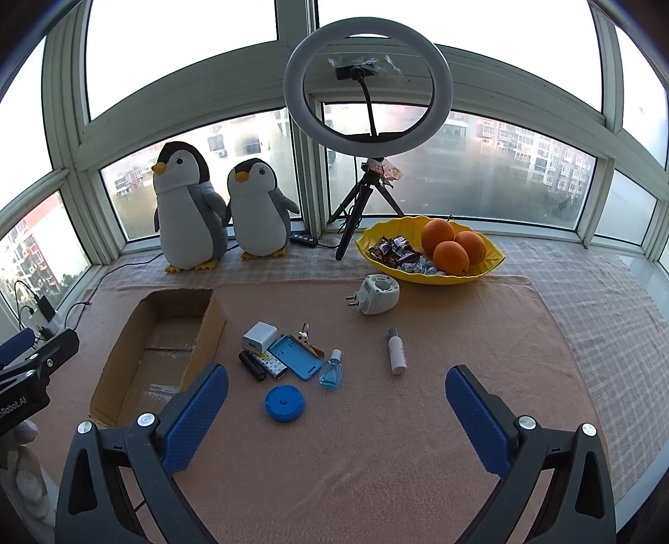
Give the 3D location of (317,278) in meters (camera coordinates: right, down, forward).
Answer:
(-0.036, -0.022, 0.485)

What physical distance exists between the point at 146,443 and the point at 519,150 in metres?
0.790

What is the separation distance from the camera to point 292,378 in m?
0.334

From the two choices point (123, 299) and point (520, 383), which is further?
point (123, 299)

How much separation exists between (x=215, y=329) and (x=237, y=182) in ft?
0.933

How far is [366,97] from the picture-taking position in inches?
12.95

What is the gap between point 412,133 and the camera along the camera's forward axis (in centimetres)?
35.6

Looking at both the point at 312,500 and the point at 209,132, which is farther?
the point at 209,132

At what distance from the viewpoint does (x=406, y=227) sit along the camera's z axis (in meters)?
0.547

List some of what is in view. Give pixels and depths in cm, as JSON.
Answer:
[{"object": "blue phone case", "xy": [296, 355], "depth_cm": 35.7}, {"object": "small blue bottle", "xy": [331, 370], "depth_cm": 33.2}, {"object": "empty cardboard box", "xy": [162, 347], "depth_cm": 36.6}, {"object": "blue round tape measure", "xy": [284, 402], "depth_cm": 29.4}, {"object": "white plug adapter", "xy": [376, 294], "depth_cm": 37.9}, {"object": "white charger", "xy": [260, 336], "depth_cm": 35.2}]

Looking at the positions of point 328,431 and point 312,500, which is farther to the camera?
point 328,431

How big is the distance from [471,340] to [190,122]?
697 mm

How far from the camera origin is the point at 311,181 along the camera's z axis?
506 mm

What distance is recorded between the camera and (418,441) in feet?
0.842

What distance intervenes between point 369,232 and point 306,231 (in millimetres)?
167

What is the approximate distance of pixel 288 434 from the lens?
0.273 meters

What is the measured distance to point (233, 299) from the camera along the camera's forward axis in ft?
1.497

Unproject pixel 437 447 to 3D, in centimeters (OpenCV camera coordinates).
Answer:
(12.0, 18.6, 24.7)
